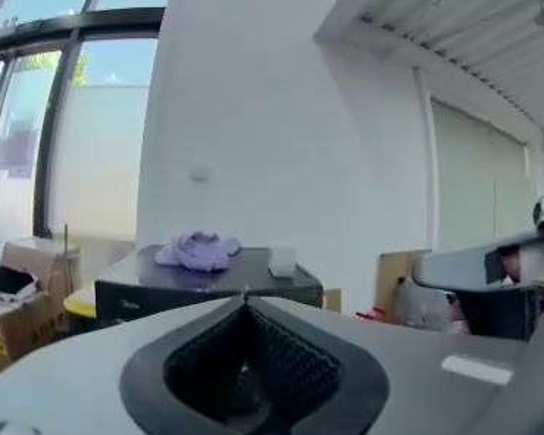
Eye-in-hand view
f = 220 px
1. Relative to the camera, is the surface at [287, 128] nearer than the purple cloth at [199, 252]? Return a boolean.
False
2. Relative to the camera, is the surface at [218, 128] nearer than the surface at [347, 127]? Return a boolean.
True
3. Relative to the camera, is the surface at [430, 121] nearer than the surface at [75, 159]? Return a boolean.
False
